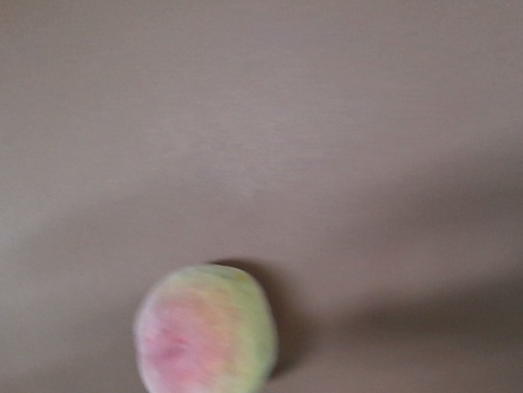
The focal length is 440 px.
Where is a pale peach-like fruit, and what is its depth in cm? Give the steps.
Pixel: (205, 339)
Opposite edges: (137, 348), (276, 331)
Span in pixels = √((276 - 137)² + (348 - 331)²) = 140 px
Real span ≈ 7.2 cm
Distance from the camera = focal length × real span / span in pixels = 440 × 7.2 / 140 = 22.6 cm
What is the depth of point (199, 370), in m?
0.211
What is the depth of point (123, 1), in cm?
25.3
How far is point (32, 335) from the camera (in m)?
0.310
